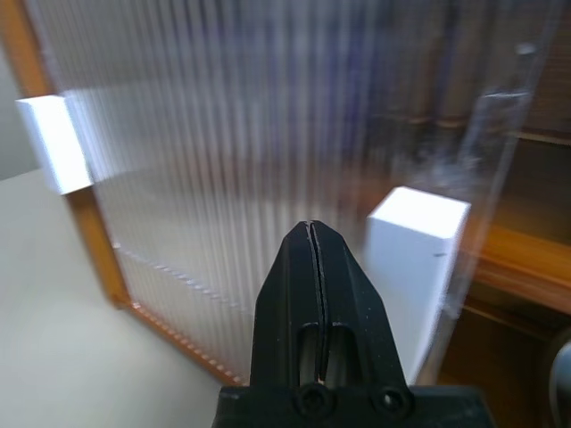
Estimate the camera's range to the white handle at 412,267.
The white handle at 412,267 has a depth from the camera of 9.5 centimetres.
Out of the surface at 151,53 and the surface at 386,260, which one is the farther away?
Of the surface at 151,53 and the surface at 386,260, the more distant from the viewpoint is the surface at 151,53.
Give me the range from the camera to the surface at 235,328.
The camera is separated from the surface at 235,328 by 20.3 centimetres.
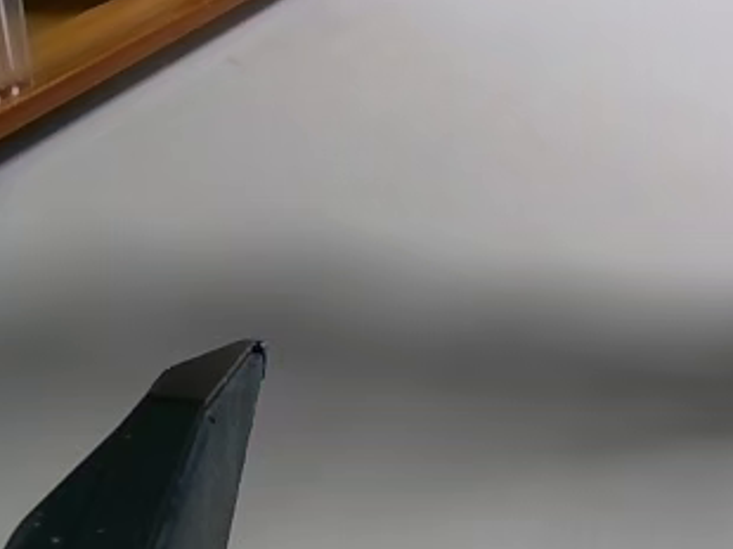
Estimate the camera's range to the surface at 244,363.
The surface at 244,363 has a depth from the camera of 10.2 centimetres.
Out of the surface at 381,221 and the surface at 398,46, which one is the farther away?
Of the surface at 381,221 and the surface at 398,46, the more distant from the viewpoint is the surface at 398,46.
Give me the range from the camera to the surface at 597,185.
The camera is separated from the surface at 597,185 by 34.1 centimetres.
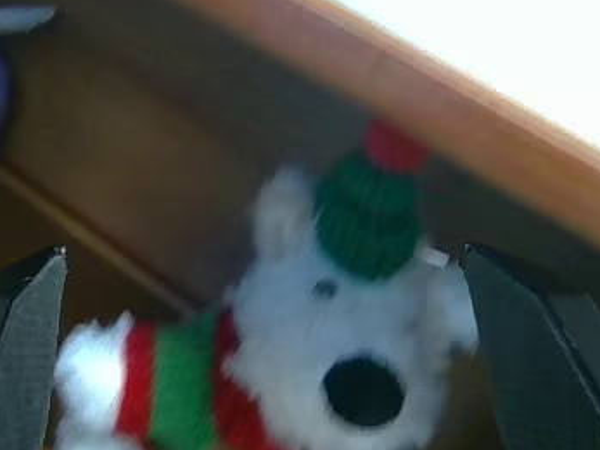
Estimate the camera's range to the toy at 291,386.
The toy at 291,386 has a depth from the camera of 19.0 centimetres.
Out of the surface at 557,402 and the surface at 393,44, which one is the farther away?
Of the surface at 557,402 and the surface at 393,44, the more distant from the viewpoint is the surface at 393,44.
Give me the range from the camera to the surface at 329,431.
The camera is separated from the surface at 329,431 by 18.8 centimetres.
